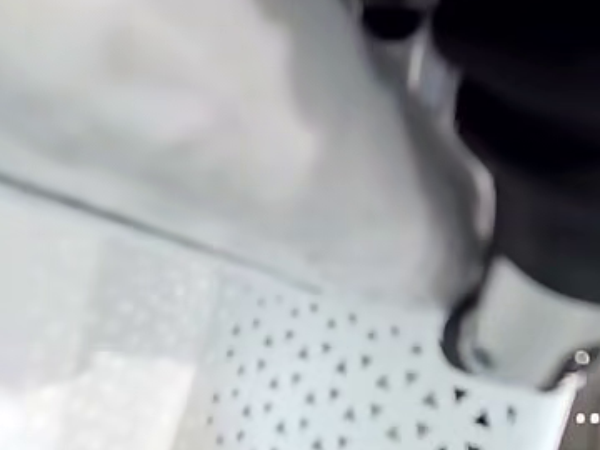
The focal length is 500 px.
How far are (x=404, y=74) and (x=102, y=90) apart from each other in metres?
0.051

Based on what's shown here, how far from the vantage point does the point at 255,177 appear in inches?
2.46

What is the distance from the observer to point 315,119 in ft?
0.198

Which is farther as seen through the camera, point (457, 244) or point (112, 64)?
point (457, 244)

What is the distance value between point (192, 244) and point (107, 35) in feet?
0.113

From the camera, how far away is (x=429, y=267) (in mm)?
82

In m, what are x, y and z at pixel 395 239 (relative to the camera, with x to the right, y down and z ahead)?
(0.015, 0.002, 0.076)

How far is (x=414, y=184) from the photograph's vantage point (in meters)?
0.072

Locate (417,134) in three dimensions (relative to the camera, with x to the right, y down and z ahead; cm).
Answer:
(1.7, -1.3, 7.2)

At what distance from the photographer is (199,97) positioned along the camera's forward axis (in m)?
0.053

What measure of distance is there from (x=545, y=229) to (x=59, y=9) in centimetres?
5.6

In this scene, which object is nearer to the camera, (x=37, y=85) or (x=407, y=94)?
(x=37, y=85)

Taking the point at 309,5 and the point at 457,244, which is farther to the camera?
the point at 457,244

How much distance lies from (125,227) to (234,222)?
0.59 inches

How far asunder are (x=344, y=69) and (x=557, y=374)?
0.223 ft

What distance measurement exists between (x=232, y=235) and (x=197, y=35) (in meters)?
0.029

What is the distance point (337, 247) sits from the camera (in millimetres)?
75

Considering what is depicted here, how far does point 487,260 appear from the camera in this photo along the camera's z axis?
7.9 cm

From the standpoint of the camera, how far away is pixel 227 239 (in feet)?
0.235

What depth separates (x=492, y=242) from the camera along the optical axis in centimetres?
7.4

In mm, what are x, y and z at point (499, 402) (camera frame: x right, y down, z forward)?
(52, 46, 126)
